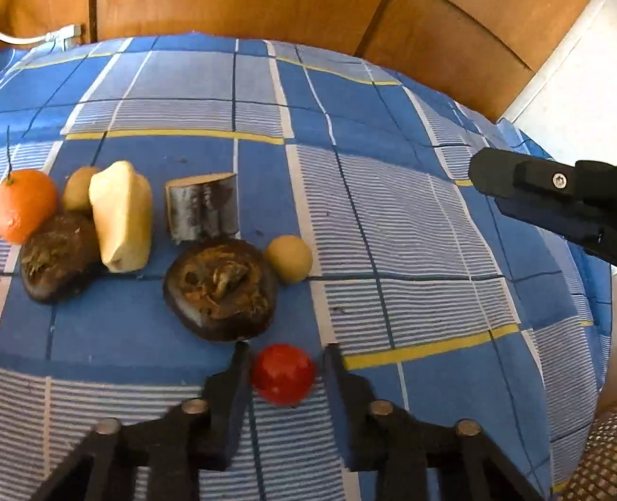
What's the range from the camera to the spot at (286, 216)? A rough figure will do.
17cm.
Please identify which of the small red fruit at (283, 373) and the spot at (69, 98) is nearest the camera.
The small red fruit at (283, 373).
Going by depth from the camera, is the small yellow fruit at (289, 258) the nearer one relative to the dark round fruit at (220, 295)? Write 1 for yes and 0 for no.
0
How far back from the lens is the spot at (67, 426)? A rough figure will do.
7cm.
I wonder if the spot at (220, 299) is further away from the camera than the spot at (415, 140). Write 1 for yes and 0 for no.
0
